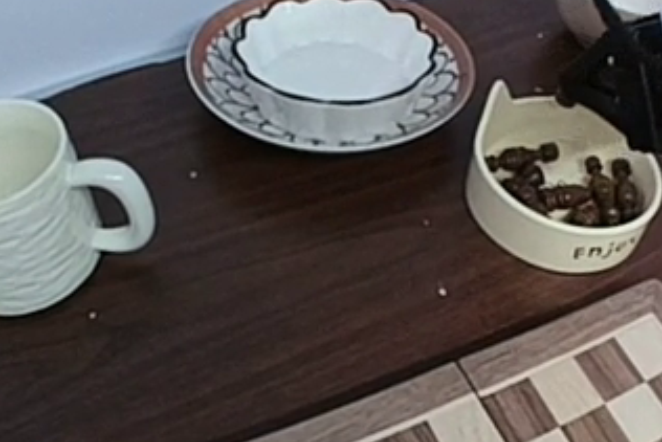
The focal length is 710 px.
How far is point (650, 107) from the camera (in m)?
0.317
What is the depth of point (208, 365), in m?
0.367
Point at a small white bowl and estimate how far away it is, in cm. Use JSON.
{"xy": [336, 68], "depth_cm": 51.6}
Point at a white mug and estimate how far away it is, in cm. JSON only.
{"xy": [15, 200], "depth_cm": 33.1}
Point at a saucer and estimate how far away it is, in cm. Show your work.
Location: (221, 80)
Endpoints: (187, 69), (472, 69)
Span in pixels = 472 - 187 = 285 px
Actual span: about 20.2 cm
Depth = focal length * actual span / span in pixels = 710 * 20.2 / 285 = 50.3 cm
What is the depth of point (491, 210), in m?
0.419
